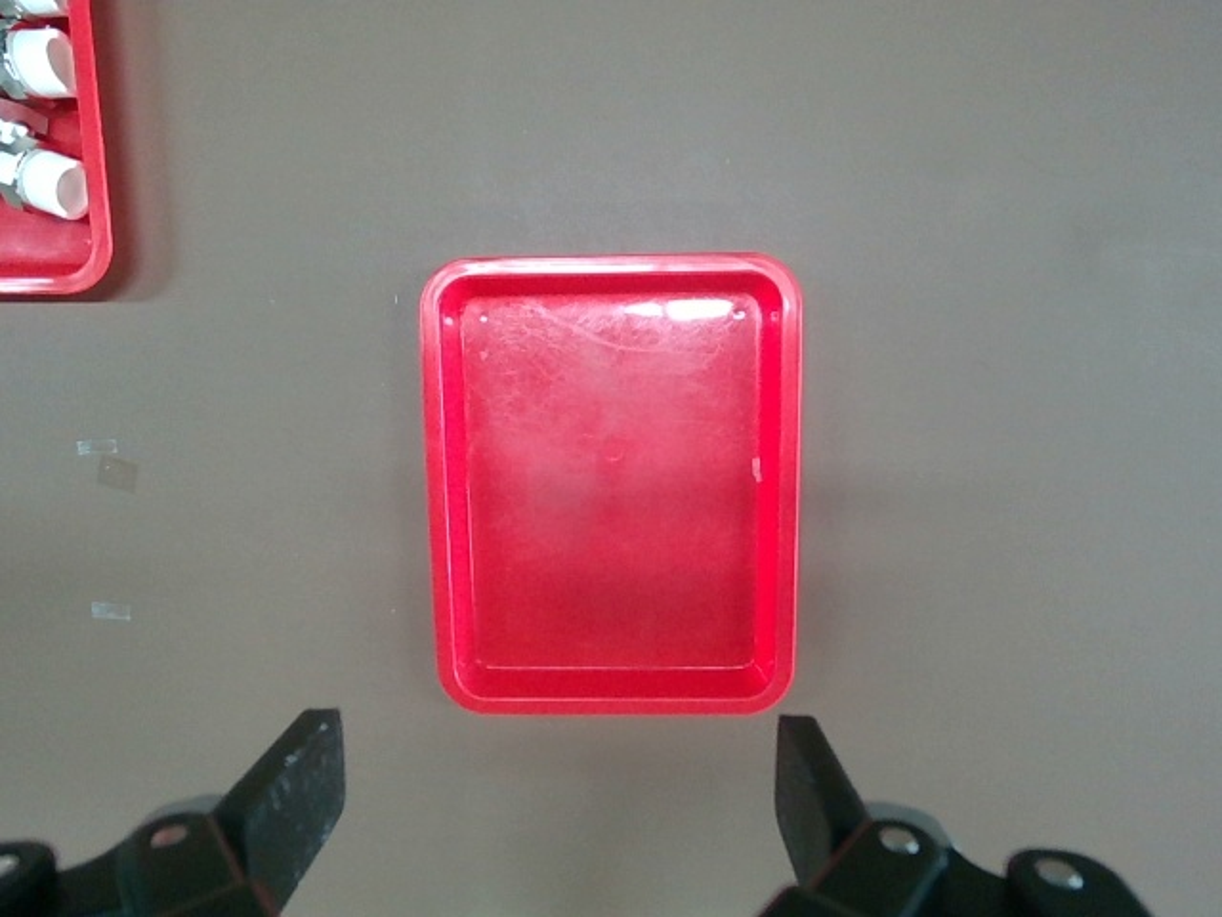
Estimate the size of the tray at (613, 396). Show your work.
Physical size ~ 32.9 cm
Edges: (610, 257), (615, 712)
Size in the image = sqrt((615 - 610)**2 + (712 - 257)**2) = 455 px
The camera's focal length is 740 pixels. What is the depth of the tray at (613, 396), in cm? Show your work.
Depth = focal length * physical size / size in the image = 740 * 32.9 / 455 = 53.5 cm
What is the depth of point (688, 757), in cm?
58.2
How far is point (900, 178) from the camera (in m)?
0.517
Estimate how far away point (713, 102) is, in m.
0.514
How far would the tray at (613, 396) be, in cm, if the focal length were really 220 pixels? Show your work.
Depth = focal length * physical size / size in the image = 220 * 32.9 / 455 = 15.9 cm
